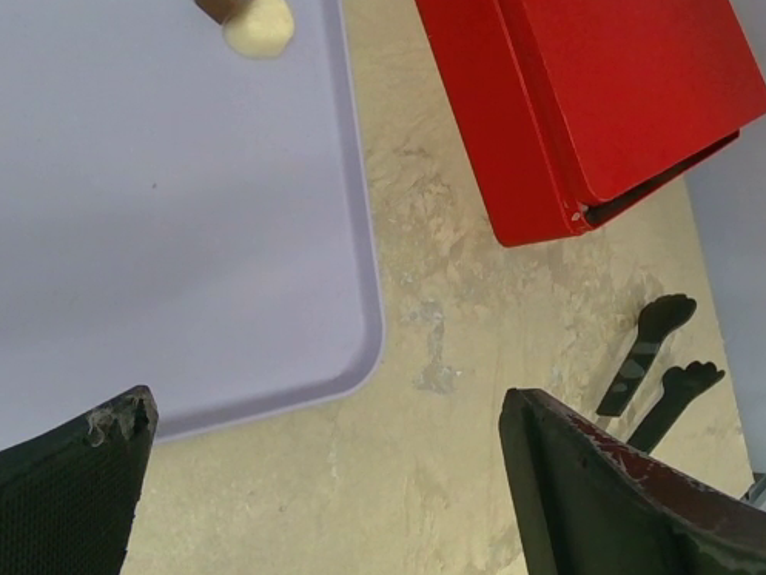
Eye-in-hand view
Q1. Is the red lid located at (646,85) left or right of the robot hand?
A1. Right.

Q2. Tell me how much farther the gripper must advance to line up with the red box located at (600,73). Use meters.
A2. Roughly 0.274 m.

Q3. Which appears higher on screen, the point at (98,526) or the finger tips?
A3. The finger tips.

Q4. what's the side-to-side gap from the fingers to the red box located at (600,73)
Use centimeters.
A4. 13.9 cm right.

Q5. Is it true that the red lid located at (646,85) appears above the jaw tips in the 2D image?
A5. Yes.

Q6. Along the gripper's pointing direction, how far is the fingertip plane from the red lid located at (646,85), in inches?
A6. Roughly 11.5 in.

